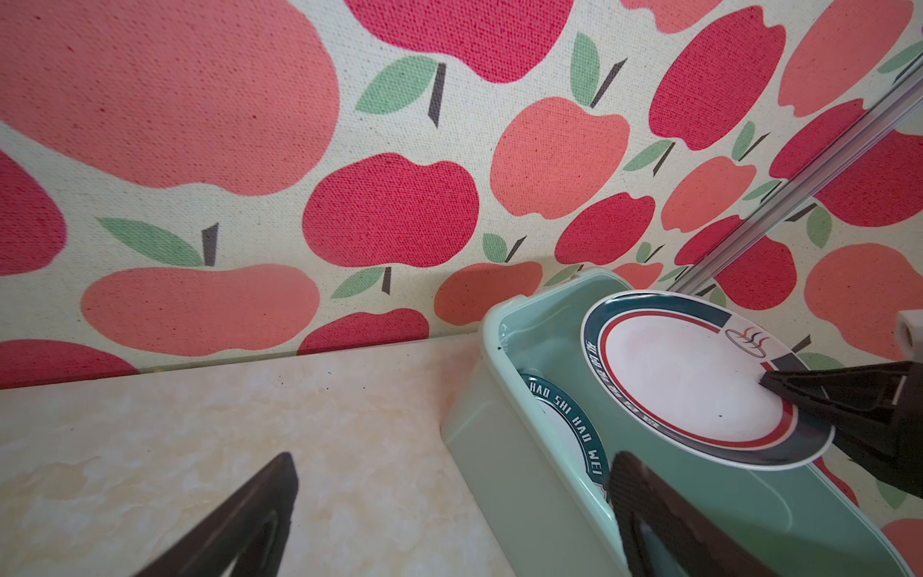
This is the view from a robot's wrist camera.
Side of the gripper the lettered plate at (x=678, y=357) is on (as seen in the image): right
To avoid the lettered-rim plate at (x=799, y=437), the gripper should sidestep left.
